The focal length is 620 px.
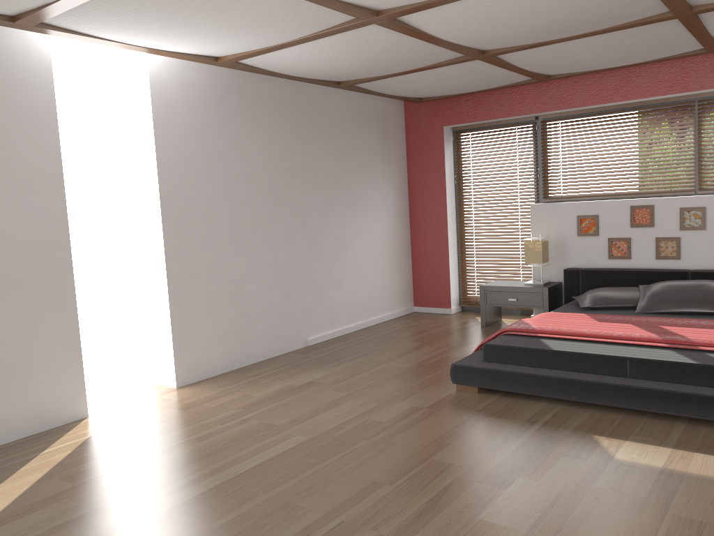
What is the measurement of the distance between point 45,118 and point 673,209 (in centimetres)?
502

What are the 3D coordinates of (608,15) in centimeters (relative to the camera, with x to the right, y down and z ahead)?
(152, -153, 375)

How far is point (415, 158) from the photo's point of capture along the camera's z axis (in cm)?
709

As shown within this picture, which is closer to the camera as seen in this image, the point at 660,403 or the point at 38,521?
the point at 38,521

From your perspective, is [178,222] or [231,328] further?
[231,328]

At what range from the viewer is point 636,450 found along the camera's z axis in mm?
3067

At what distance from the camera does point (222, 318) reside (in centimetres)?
500

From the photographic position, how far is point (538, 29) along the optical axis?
3.89 meters

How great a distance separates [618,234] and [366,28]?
129 inches

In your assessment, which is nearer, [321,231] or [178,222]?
[178,222]

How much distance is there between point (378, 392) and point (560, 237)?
9.39ft

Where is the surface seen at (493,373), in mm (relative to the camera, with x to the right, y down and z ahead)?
(881, 678, 3996)

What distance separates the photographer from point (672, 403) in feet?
11.0

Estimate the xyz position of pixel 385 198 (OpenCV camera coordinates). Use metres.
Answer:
(0.32, -0.77, 6.84)

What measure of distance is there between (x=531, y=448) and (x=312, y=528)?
1.27 m

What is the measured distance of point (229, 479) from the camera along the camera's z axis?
118 inches

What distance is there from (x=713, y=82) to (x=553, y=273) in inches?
84.9

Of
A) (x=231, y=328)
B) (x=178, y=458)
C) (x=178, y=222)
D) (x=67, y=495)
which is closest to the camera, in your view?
(x=67, y=495)

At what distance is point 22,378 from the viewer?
3.75 metres

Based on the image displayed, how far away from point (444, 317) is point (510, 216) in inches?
51.8

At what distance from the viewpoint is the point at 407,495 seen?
2.73 m

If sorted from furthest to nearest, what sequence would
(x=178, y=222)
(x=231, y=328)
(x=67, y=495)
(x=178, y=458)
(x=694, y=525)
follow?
(x=231, y=328)
(x=178, y=222)
(x=178, y=458)
(x=67, y=495)
(x=694, y=525)

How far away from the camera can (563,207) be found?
6052 millimetres
